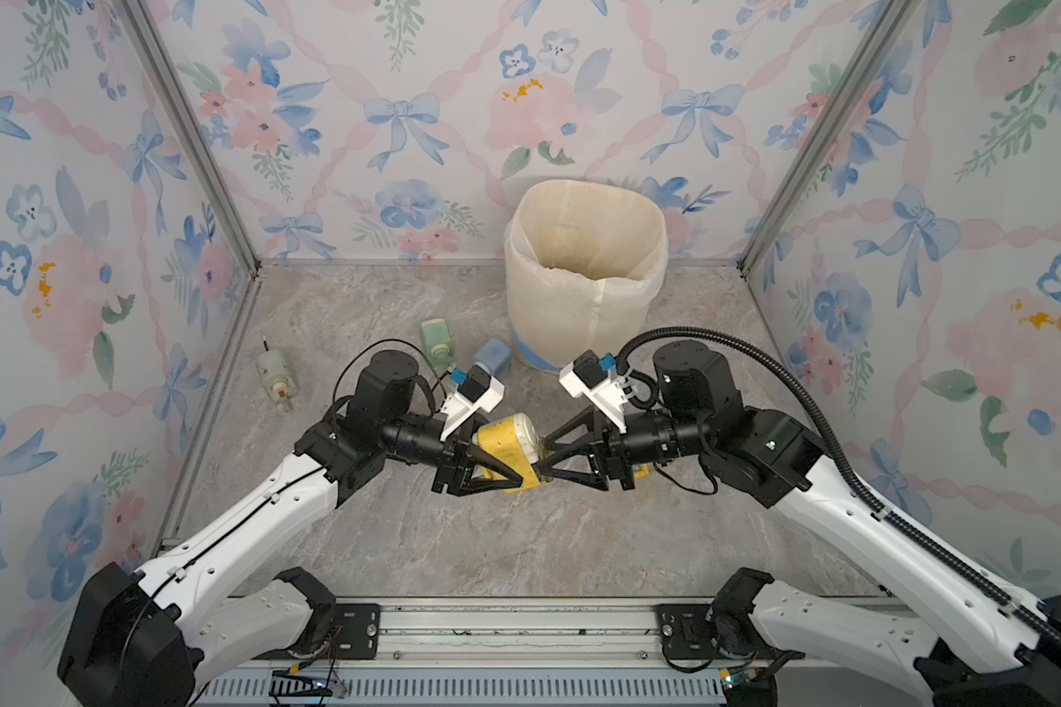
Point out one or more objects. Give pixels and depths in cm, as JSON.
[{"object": "pale green pencil sharpener", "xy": [278, 378], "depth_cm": 94.3}]
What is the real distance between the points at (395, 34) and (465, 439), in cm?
68.5
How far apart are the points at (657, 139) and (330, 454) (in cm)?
85.8
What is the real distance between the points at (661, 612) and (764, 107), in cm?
88.9
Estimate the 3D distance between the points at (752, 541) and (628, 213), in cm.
58.5
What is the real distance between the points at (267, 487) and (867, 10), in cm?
111.8
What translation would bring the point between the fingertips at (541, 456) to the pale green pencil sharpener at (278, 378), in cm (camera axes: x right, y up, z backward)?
-43.5, 5.6, -31.2
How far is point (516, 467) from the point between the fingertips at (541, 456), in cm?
3.7
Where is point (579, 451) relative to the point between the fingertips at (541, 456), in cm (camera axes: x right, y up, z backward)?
3.4, 2.0, 5.5
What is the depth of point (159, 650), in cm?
38.5
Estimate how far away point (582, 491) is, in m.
0.894
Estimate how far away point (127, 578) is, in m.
0.419
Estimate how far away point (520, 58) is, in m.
0.908
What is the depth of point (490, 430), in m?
0.621
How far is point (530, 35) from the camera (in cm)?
87.9
